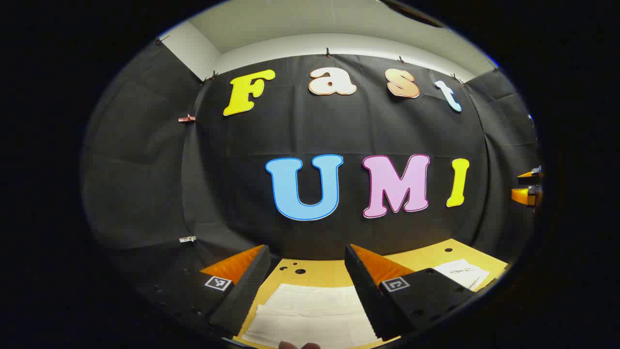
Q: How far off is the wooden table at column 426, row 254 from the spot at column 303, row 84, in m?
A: My estimate is 1.288 m.
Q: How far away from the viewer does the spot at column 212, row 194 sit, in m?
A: It's roughly 0.708 m from the lens.
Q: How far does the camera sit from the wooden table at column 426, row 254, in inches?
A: Approximately 24.1 in.
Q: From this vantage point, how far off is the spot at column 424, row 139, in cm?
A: I'd estimate 62.0 cm.
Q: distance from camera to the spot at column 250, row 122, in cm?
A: 68.1 cm from the camera.
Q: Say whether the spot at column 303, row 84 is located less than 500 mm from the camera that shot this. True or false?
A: False
